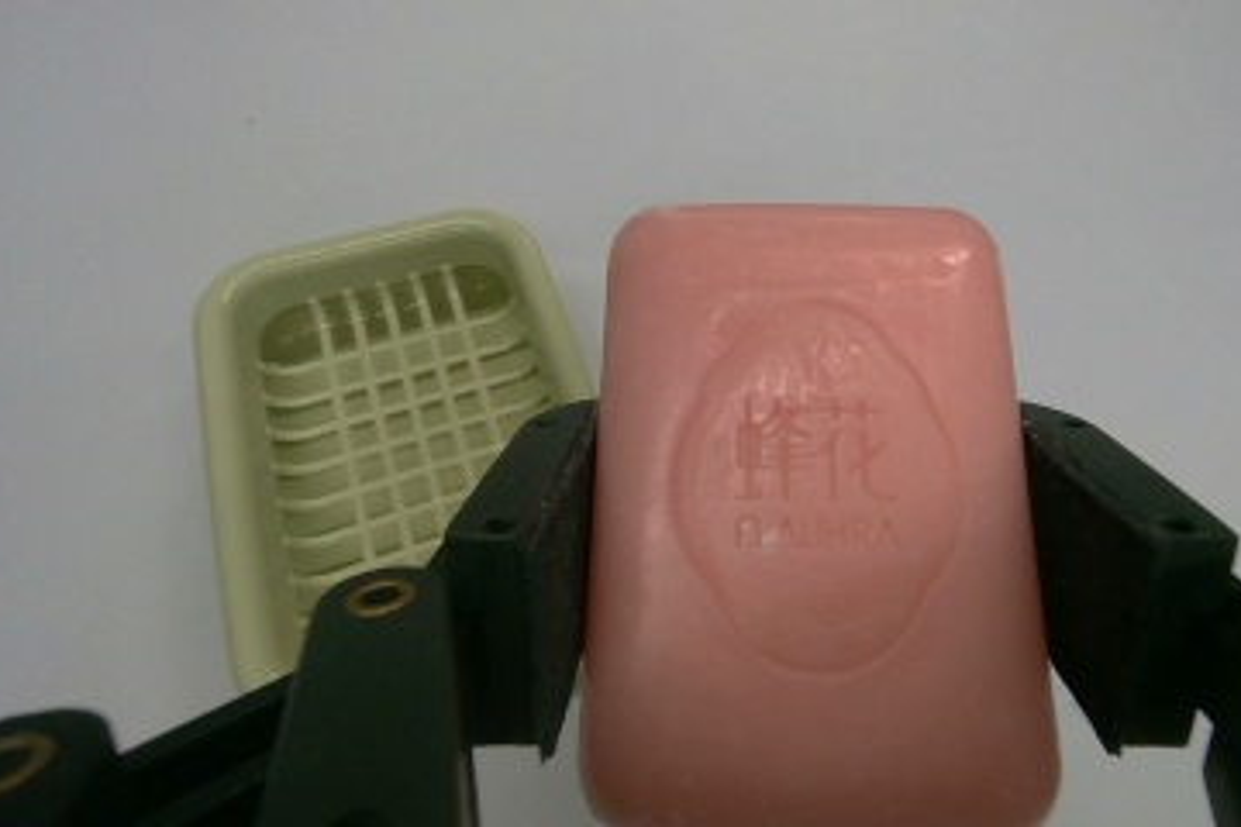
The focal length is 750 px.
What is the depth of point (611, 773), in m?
0.07
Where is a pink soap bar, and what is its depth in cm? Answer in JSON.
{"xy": [818, 683], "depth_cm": 7.3}
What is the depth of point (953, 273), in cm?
8.7
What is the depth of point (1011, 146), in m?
0.28
